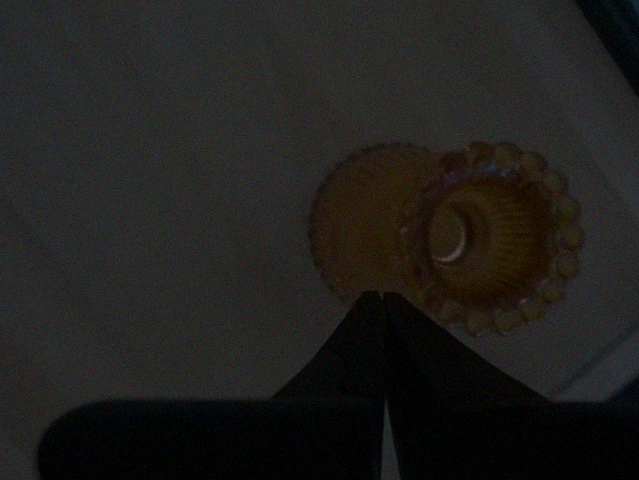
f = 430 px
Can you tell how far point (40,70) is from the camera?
I'd say 16.5 centimeters.
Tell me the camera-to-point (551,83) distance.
Roughly 31.8 centimeters.
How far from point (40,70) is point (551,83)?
It's about 32.5 centimeters.
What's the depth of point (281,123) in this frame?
Somewhere near 16.9 centimeters.
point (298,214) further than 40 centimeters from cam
No
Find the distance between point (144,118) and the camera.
16.6 centimeters.
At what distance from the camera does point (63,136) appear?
16.5 centimeters.
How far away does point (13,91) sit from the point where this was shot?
Depth: 16.4 centimeters.
